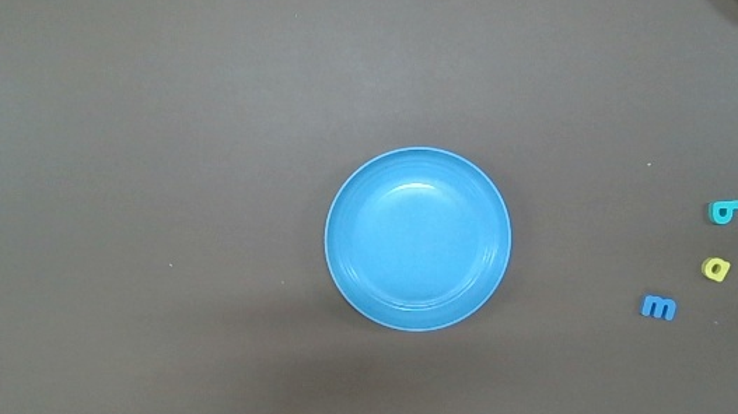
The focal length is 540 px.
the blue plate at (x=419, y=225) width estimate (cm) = 19.6
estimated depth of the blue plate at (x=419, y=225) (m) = 0.591
